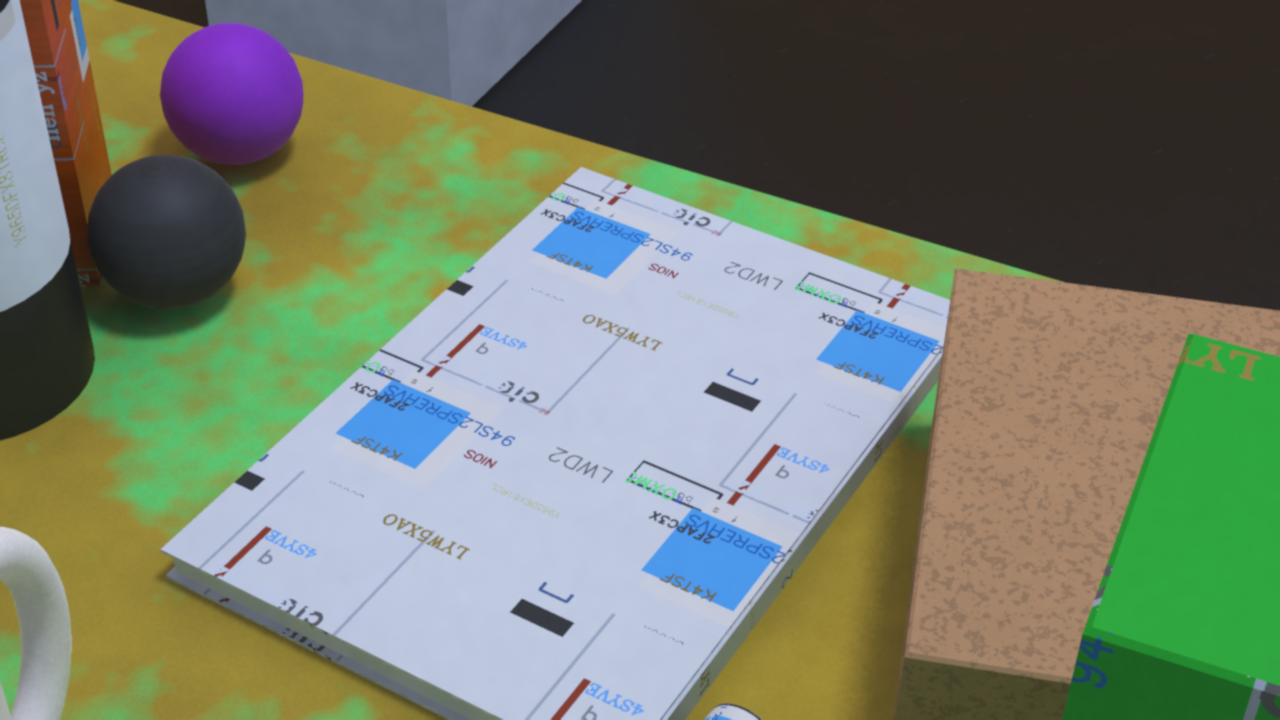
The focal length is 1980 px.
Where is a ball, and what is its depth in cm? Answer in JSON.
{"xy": [231, 94], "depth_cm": 58.1}
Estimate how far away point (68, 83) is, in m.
0.531
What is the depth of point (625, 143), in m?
1.777
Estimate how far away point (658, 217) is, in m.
0.576
